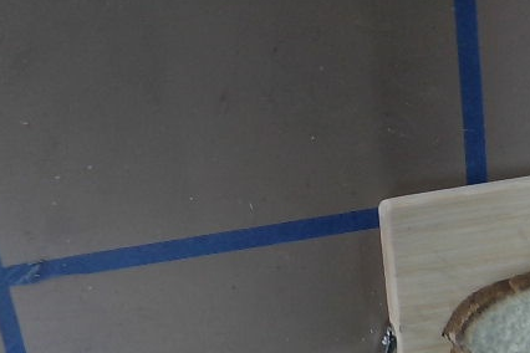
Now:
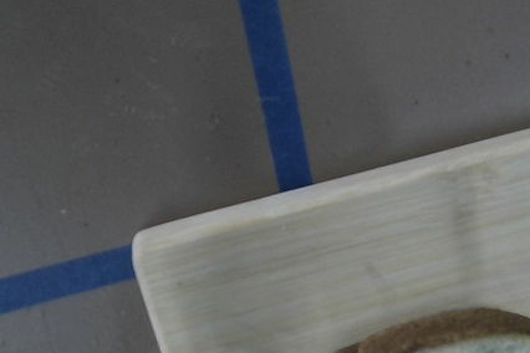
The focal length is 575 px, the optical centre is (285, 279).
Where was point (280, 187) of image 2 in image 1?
[467, 182]
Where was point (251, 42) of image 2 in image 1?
[463, 98]
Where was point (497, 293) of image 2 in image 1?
out of view
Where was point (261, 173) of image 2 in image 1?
[458, 173]
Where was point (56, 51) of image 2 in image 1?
[359, 96]
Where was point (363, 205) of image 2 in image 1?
[521, 194]
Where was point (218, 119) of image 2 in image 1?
[438, 139]
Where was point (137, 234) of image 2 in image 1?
[382, 201]
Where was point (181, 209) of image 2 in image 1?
[409, 189]
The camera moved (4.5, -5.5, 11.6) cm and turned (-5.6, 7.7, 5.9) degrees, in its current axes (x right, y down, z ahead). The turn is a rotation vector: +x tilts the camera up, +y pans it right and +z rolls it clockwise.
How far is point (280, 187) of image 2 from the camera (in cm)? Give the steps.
Match in image 1: (467, 182)
Lens distortion: small
With the camera's turn undone = (467, 182) rotated by (5.6, -7.7, -5.9) degrees = (375, 113)
Disparity in x = 375 - 280 = 95 px
Pixels from centre = 375 - 285 = 90 px
Depth = (focal length * move right - pixels from centre * move ahead) / disparity = (575 * 4.5 - 90 * 11.6) / 95 = (2587.5 - 1044) / 95 = 1543.5 / 95 = 16.2 cm
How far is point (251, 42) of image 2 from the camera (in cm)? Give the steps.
Match in image 1: (463, 98)
Lens distortion: small
With the camera's turn undone = (463, 98) rotated by (5.6, -7.7, -5.9) degrees = (364, 27)
Disparity in x = 364 - 251 = 113 px
Pixels from centre = 364 - 285 = 79 px
Depth = (focal length * move right - pixels from centre * move ahead) / disparity = (575 * 4.5 - 79 * 11.6) / 113 = (2587.5 - 916.4) / 113 = 1671.1 / 113 = 14.8 cm
